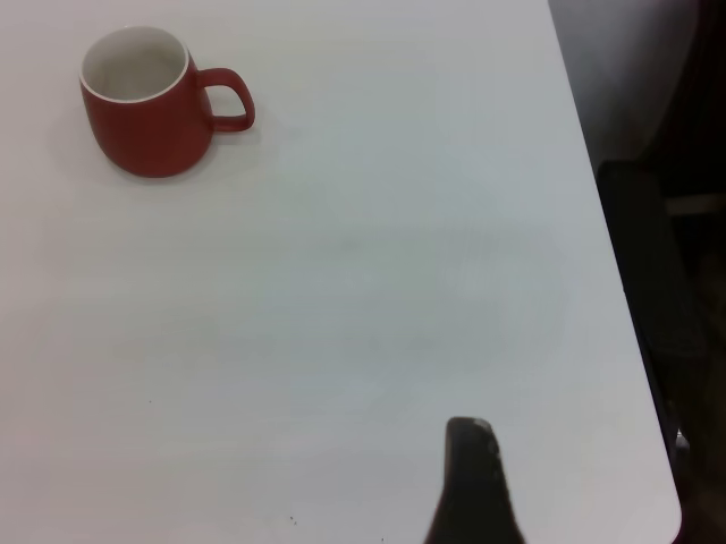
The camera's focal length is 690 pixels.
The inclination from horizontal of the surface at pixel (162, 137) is 86°.
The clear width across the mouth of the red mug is 7.9 cm.
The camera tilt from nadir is 29°.
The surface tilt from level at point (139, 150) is 87°.
